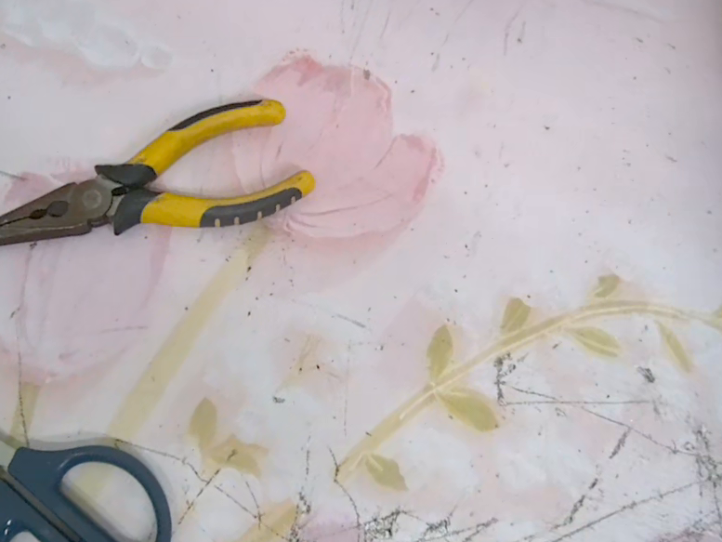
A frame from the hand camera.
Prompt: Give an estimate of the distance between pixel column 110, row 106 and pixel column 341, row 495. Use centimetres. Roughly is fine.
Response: 21 cm

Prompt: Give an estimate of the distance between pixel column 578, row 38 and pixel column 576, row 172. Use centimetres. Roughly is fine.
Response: 9 cm

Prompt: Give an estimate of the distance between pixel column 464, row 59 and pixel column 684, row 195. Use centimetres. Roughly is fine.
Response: 15 cm

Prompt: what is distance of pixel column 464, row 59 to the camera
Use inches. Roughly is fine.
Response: 15 in

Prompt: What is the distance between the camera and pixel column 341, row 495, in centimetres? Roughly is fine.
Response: 27 cm

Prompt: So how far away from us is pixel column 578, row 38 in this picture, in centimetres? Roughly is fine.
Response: 40 cm

